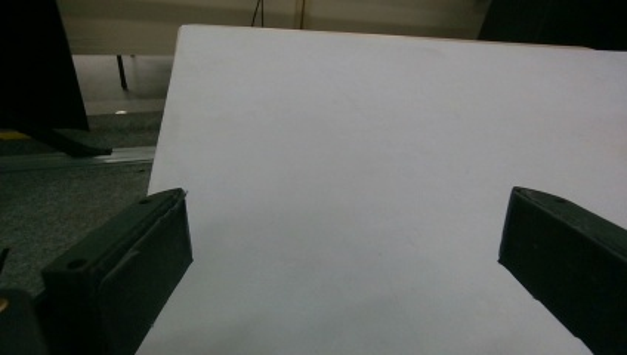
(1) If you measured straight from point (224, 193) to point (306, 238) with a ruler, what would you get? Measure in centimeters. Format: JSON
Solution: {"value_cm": 5.5}
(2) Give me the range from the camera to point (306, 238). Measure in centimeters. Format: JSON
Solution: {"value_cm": 16.4}
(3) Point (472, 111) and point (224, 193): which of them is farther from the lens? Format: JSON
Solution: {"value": "point (472, 111)"}
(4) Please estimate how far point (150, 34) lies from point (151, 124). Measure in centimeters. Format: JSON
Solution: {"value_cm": 41.9}
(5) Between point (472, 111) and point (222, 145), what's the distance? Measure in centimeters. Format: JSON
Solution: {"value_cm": 23.1}
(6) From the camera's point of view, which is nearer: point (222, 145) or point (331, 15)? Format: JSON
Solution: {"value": "point (222, 145)"}
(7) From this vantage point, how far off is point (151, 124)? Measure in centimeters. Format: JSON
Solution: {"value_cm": 132.8}
